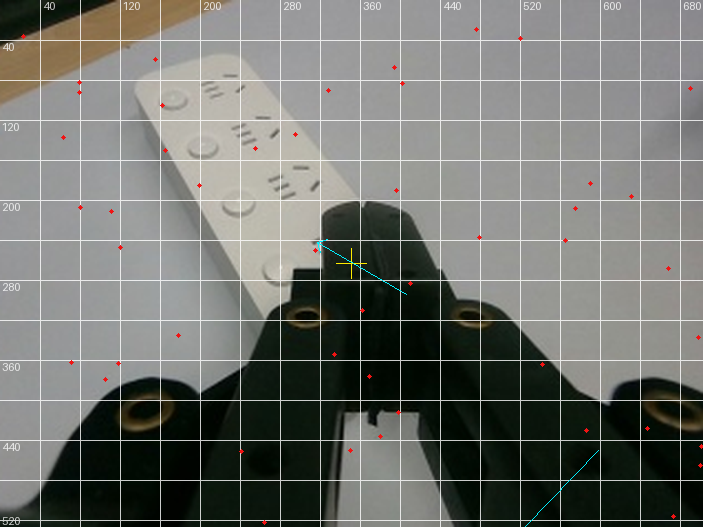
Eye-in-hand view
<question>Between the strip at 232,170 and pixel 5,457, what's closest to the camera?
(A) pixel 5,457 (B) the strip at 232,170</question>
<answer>(A)</answer>
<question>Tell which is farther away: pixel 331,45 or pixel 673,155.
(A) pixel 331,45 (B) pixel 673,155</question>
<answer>(A)</answer>
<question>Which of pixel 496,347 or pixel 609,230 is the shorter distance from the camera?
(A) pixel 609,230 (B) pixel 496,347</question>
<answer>(B)</answer>
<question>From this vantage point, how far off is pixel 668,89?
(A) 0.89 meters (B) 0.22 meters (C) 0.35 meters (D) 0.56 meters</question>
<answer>(C)</answer>
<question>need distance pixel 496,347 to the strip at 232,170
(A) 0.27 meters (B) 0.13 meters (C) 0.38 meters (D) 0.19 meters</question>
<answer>(D)</answer>
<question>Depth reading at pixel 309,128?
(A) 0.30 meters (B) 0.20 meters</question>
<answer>(A)</answer>
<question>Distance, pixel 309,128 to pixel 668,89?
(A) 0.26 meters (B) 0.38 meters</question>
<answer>(A)</answer>
